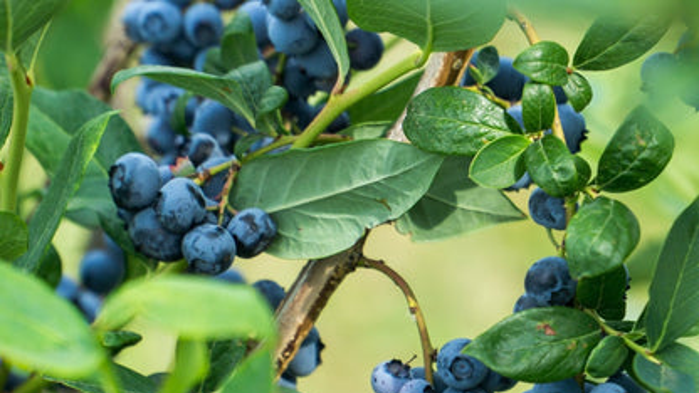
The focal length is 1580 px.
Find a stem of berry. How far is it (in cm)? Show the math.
Location: (410, 308)
Edges: (382, 261), (430, 382)
Apparent span = sqrt((430 - 382)^2 + (382 - 261)^2) = 130 px
Actual span: about 3.5 cm
Distance from the camera = focal length * actual span / apparent span = 1580 * 3.5 / 130 = 42.5 cm
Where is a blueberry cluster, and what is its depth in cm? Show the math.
Location: (187, 214)
Edges: (110, 177), (264, 249)
Apparent span = sqrt((264 - 110)^2 + (249 - 177)^2) = 170 px
Actual span: about 4.6 cm
Distance from the camera = focal length * actual span / apparent span = 1580 * 4.6 / 170 = 42.8 cm
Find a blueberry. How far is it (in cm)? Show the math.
Location: (135, 180)
Edges: (131, 209), (136, 153)
Apparent span = sqrt((136 - 131)^2 + (209 - 153)^2) = 56 px
Actual span: about 1.5 cm
Distance from the camera = focal length * actual span / apparent span = 1580 * 1.5 / 56 = 42.3 cm
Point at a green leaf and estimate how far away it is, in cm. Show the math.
Location: (333, 192)
Edges: (234, 205), (439, 165)
Apparent span = sqrt((439 - 234)^2 + (205 - 165)^2) = 209 px
Actual span: about 5.6 cm
Distance from the camera = focal length * actual span / apparent span = 1580 * 5.6 / 209 = 42.3 cm
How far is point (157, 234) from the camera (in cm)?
42.5
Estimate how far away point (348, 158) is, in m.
0.423
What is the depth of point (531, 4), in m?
0.276
